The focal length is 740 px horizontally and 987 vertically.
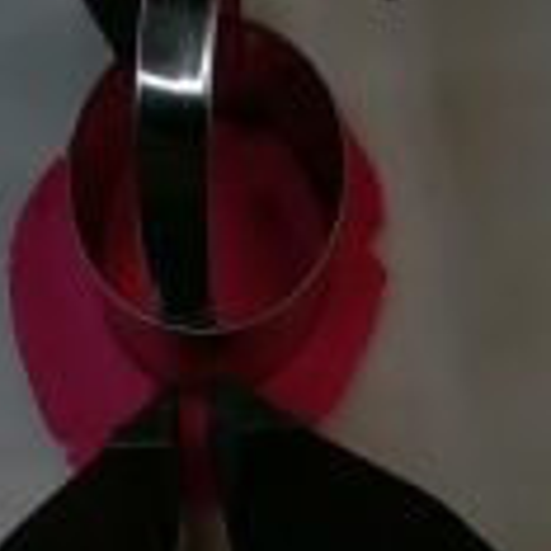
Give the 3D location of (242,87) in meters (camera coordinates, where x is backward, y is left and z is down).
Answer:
(-0.154, 0.007, -0.029)

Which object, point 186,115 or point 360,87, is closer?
point 186,115

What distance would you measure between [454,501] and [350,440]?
0.84 inches

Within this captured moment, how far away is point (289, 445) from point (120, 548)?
34mm

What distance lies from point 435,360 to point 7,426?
9.1 centimetres

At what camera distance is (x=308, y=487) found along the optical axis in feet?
0.321

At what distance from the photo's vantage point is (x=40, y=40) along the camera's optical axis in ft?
0.599

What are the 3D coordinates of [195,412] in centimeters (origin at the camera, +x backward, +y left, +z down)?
(-14.6, 1.6, 2.0)

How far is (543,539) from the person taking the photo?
146 millimetres

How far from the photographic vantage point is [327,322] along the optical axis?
147mm

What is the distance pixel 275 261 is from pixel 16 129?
0.237 feet

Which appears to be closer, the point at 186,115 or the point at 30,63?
the point at 186,115

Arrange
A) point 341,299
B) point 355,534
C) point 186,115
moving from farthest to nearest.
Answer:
point 341,299 > point 186,115 > point 355,534

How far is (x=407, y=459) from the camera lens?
0.150m

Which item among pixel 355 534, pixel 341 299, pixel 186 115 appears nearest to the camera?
pixel 355 534

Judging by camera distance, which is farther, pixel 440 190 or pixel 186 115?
pixel 440 190

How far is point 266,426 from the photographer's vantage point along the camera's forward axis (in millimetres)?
118

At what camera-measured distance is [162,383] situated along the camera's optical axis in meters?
0.140

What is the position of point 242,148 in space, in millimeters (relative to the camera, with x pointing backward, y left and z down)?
(-157, 7, -20)

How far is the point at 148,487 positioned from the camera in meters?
0.099

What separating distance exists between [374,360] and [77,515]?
8.0cm

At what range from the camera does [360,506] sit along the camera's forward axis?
0.093 m

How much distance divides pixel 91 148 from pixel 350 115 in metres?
0.062
